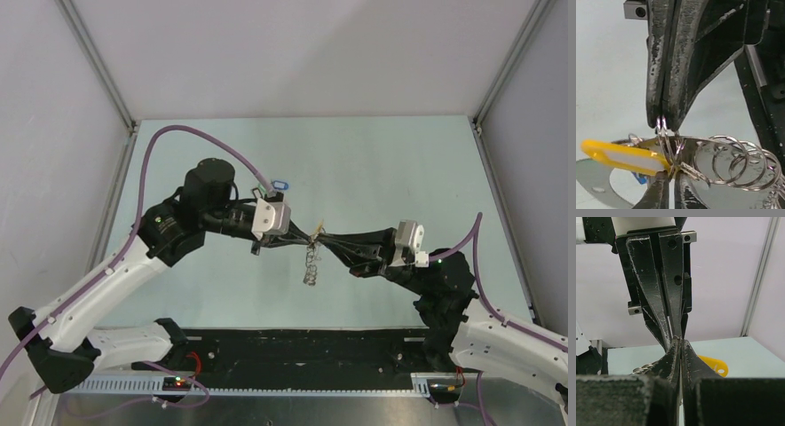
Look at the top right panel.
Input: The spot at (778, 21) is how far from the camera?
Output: 44.2 cm from the camera.
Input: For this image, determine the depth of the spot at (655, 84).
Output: Roughly 12.8 cm from the viewpoint.
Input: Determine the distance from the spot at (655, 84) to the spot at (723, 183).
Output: Around 5.0 cm.
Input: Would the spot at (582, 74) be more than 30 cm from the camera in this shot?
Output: Yes
